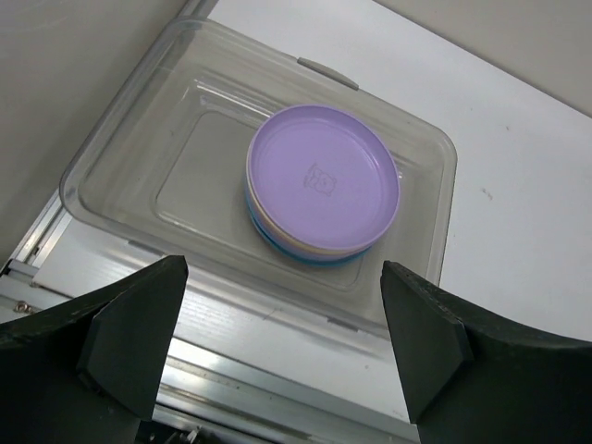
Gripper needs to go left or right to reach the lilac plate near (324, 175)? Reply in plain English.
With respect to the fingers, the lilac plate near (324, 175) is located on the right.
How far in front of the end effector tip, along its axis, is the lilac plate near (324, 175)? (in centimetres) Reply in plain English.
The remaining forward travel before the fingers are even with the lilac plate near (324, 175) is 25.9cm.
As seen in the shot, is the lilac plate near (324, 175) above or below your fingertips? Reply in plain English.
The lilac plate near (324, 175) appears above the fingertips in the shot.
